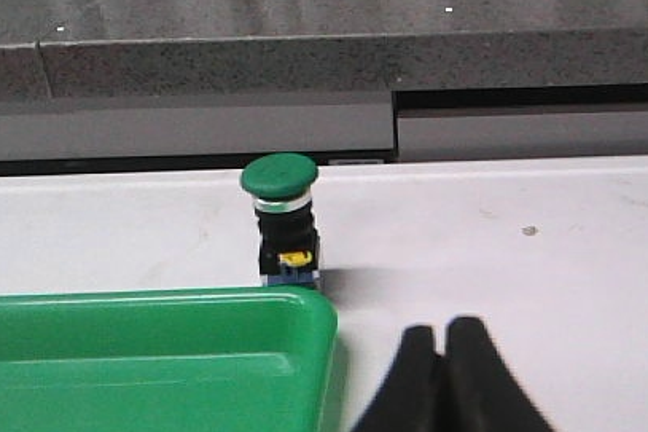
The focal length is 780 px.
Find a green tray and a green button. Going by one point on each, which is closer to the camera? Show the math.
Green tray: pixel (134, 428), depth ≈ 34.9 cm
Green button: pixel (279, 176), depth ≈ 38.7 cm
Depths: 34.9 < 38.7
Closer to the camera: green tray
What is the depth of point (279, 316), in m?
0.384
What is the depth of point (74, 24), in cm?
54.8
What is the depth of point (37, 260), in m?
0.471
